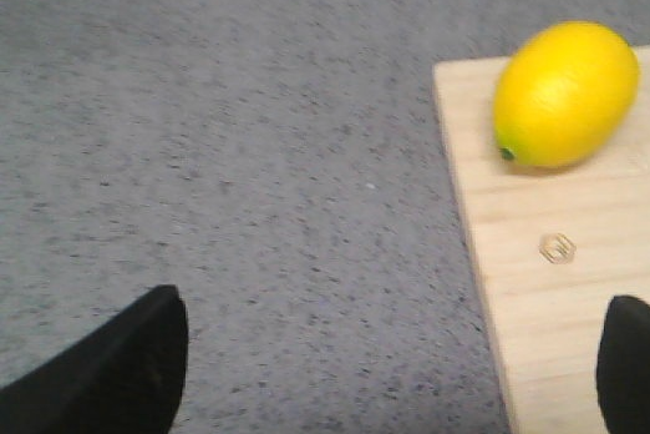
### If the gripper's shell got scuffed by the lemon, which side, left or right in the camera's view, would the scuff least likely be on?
left

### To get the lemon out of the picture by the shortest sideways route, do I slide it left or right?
right

